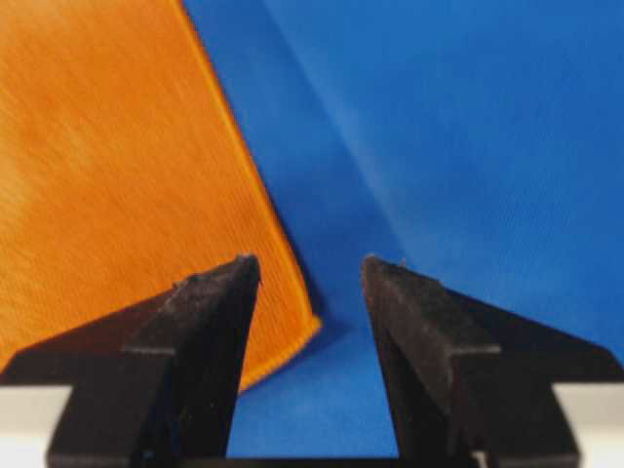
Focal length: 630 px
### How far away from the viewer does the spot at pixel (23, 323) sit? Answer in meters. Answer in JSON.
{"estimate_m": 0.244}

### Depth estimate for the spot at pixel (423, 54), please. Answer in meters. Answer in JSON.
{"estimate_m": 0.277}

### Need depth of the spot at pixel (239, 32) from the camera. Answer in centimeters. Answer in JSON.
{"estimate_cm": 28.3}

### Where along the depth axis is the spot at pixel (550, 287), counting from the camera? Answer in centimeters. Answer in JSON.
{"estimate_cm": 24.7}

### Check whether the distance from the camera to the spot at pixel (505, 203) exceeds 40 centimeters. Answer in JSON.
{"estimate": false}

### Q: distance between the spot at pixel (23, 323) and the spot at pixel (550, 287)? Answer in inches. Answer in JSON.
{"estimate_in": 8.0}

